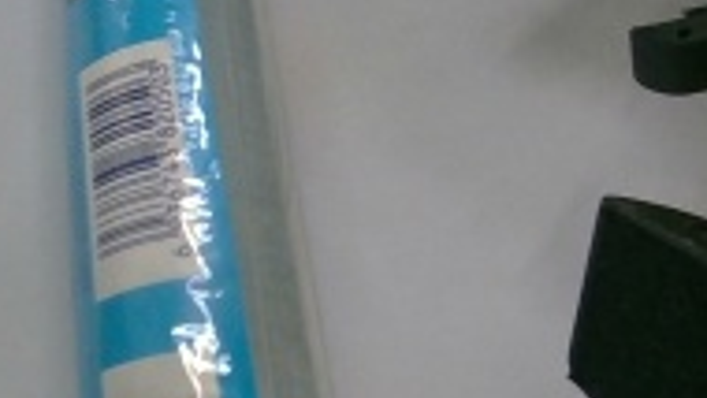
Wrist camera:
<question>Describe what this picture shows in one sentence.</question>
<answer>A shiny, blue-wrapped cylindrical item with a white barcode label lies on a pale surface, with black gripper parts at the right edge.</answer>
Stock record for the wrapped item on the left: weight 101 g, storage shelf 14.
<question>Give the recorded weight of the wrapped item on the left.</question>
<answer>The recorded weight of the wrapped item is 101 g.</answer>
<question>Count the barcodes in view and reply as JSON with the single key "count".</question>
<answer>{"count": 1}</answer>
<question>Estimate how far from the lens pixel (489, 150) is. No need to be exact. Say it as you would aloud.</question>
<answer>twenty-seven centimetres</answer>
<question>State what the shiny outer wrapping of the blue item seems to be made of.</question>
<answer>Clear plastic film</answer>
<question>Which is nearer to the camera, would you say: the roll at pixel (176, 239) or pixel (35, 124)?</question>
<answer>the roll at pixel (176, 239)</answer>
